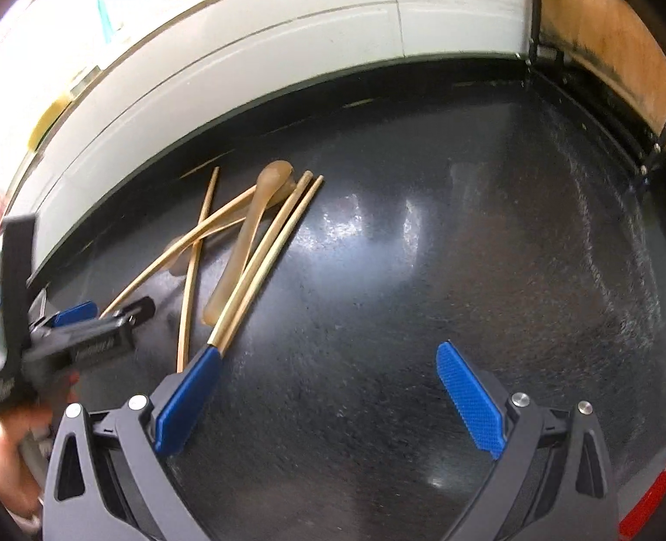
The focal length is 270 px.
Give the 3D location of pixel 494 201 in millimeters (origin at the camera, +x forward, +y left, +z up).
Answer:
(182, -129, 55)

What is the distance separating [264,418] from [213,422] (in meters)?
0.041

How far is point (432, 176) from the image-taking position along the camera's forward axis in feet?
0.664

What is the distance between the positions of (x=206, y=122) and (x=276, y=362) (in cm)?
26.9

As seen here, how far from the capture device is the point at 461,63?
0.230 meters

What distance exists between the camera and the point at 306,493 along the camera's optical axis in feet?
0.405

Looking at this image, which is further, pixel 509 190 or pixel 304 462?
pixel 509 190

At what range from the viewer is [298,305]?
0.584ft

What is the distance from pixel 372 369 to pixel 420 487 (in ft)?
0.273

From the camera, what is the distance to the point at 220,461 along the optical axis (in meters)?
0.139

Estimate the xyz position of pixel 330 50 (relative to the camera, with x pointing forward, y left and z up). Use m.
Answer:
(0.216, 0.002, 0.237)

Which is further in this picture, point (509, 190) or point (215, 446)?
point (509, 190)

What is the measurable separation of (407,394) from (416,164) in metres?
0.179

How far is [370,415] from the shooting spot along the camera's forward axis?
0.140m

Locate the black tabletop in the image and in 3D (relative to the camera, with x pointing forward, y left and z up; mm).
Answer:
(459, 269), at (166, -85, 1)

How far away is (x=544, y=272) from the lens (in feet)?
0.493

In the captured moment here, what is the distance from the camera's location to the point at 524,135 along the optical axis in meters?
0.206

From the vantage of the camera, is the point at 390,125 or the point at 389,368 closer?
the point at 389,368
